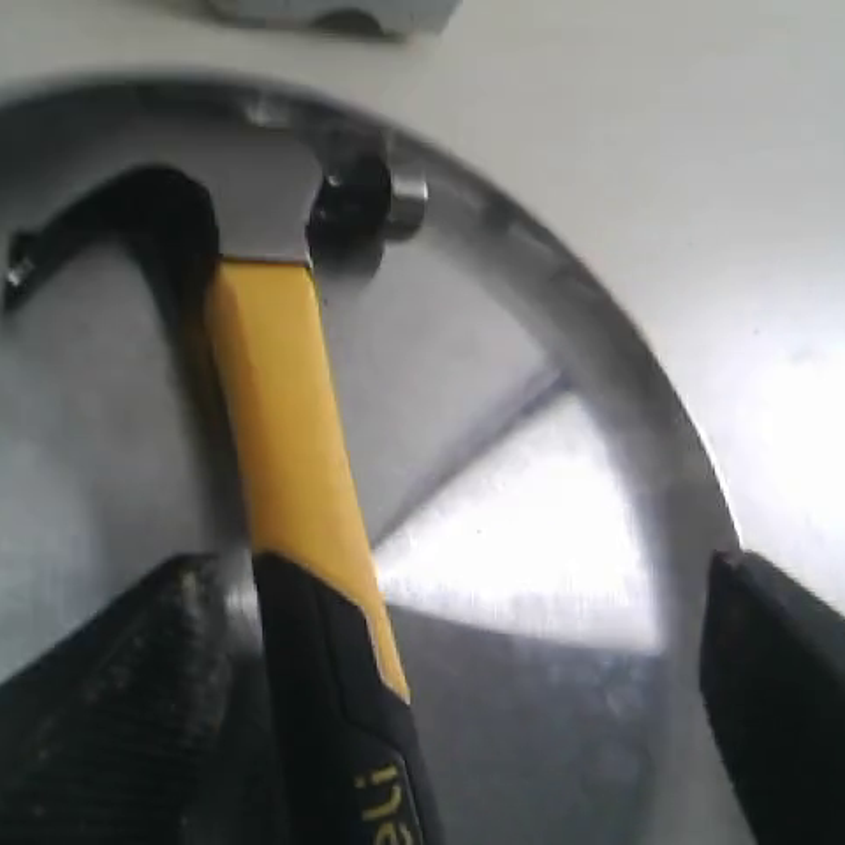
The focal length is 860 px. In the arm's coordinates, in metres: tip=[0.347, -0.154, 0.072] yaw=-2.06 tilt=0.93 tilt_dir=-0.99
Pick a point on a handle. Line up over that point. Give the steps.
Handle: at (354, 778)
Spot straight below the gripper: (277, 663)
Error right in the picture ≈ 0.014 m
Error up in the picture ≈ -0.020 m
Picture right, in the arm's axes = (cos(yaw), sin(yaw)) = (cos(-2.06), sin(-2.06)) = (-0.470, -0.883)
Picture up, in the arm's axes = (-sin(yaw), cos(yaw)) = (0.883, -0.470)
Move = error right · picture right + error up · picture up = 0.014 · (-0.470, -0.883) + (-0.020) · (0.883, -0.470) = (-0.024, -0.003) m
New position = tip + move = (0.347, -0.154) + (-0.024, -0.003) = (0.323, -0.157) m
Distance to move = √((-0.024)² + (-0.003)²) = 0.024 m
Lined up already (within 0.02 m)? 0.024 ≥ 0.02, so no
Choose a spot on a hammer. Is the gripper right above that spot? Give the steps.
Hammer: at (235, 280)
Spot straight below the gripper: (277, 663)
Error right in the picture ≈ -0.016 m
Error up in the picture ≈ 0.085 m
Picture right, in the arm's axes = (cos(yaw), sin(yaw)) = (cos(-2.06), sin(-2.06)) = (-0.470, -0.883)
Picture up, in the arm's axes = (-sin(yaw), cos(yaw)) = (0.883, -0.470)
Move = error right · picture right + error up · picture up = -0.016 · (-0.470, -0.883) + 0.085 · (0.883, -0.470) = (0.083, -0.026) m
New position = tip + move = (0.347, -0.154) + (0.083, -0.026) = (0.430, -0.180) m
Distance to move = √(0.083² + (-0.026)²) = 0.087 m
Lined up (within 0.02 m)? 0.087 ≥ 0.02, so no
